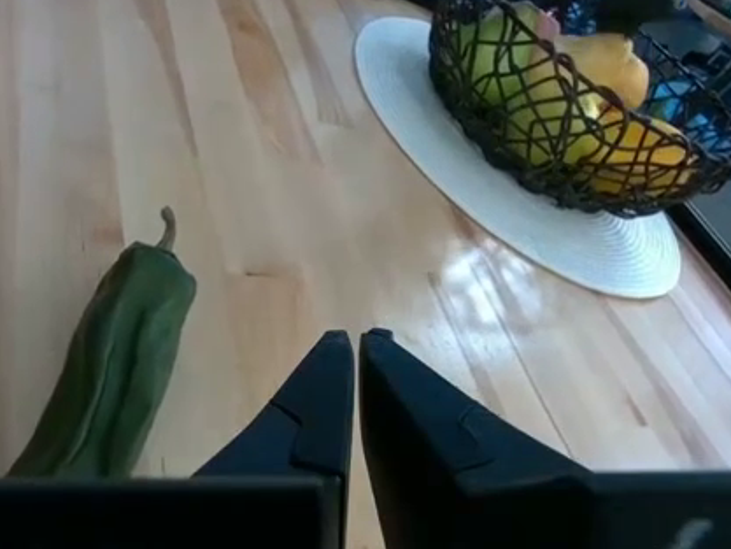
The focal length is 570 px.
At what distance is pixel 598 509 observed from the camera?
0.037 m

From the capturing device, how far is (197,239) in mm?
264

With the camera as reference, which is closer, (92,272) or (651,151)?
(92,272)

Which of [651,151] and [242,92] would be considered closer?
[242,92]

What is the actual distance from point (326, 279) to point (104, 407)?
0.144 meters

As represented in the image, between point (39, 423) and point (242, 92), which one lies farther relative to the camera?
point (242, 92)

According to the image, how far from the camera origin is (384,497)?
0.087 meters

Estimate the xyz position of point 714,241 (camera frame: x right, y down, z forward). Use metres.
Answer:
(0.346, -0.034, 0.602)

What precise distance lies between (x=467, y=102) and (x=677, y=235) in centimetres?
28.2

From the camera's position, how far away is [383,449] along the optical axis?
0.284 feet

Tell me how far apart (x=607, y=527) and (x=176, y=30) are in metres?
0.402

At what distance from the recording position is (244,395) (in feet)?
0.737

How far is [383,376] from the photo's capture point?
85 mm

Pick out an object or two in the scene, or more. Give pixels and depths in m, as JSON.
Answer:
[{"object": "plate", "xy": [553, 225], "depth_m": 0.459}, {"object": "dark green pepper", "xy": [113, 365], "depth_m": 0.172}]

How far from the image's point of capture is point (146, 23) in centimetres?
35.6

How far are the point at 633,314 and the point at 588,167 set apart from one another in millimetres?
116

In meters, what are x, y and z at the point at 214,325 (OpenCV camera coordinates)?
(-0.065, 0.022, 0.238)

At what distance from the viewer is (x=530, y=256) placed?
41.1 centimetres
